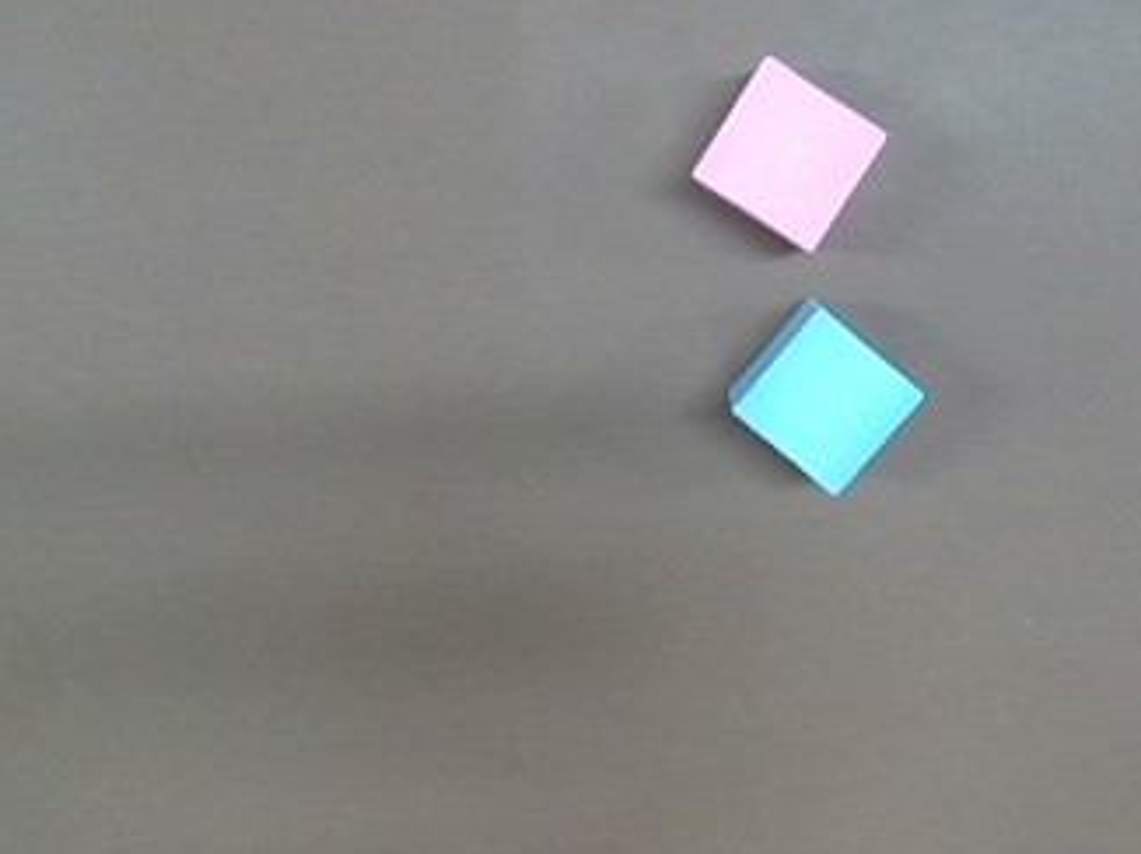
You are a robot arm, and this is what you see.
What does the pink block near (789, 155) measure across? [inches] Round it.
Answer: ~2 inches.
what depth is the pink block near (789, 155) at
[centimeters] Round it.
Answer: ~58 centimeters.
